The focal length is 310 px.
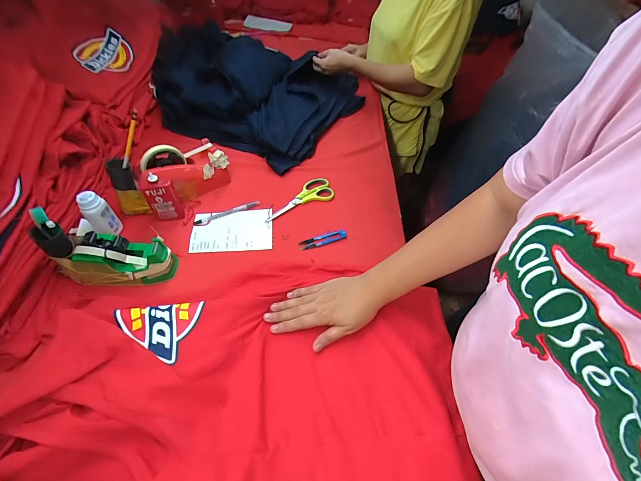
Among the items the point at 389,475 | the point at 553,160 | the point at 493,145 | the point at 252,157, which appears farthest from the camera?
the point at 493,145

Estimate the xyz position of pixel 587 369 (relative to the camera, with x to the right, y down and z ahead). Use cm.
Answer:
(18.2, 8.8, 20.8)

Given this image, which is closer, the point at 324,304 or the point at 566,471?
the point at 566,471

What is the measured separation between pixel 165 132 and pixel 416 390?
0.883 metres

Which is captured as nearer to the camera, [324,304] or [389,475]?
[389,475]

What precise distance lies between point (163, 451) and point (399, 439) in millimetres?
304

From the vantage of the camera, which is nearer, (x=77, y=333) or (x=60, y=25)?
(x=77, y=333)

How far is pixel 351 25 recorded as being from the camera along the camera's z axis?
1374 millimetres

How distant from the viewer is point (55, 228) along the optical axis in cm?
48.4

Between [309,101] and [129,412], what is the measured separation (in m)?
0.825

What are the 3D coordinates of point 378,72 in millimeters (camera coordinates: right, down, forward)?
(175, -508, 923)

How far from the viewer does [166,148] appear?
0.623 metres

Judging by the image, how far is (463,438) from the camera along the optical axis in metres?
0.422

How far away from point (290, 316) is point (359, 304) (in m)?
0.118

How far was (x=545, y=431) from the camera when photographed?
23.3cm

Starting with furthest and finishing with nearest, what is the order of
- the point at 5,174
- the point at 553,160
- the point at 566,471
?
the point at 5,174, the point at 553,160, the point at 566,471

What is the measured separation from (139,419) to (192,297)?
193mm

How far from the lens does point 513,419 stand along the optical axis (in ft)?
0.913

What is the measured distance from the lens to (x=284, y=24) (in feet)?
4.328

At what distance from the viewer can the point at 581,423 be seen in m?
0.205

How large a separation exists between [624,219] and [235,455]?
464 millimetres

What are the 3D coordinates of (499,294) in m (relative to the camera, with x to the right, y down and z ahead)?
(0.162, 0.049, 0.276)

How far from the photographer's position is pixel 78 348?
41.6 centimetres
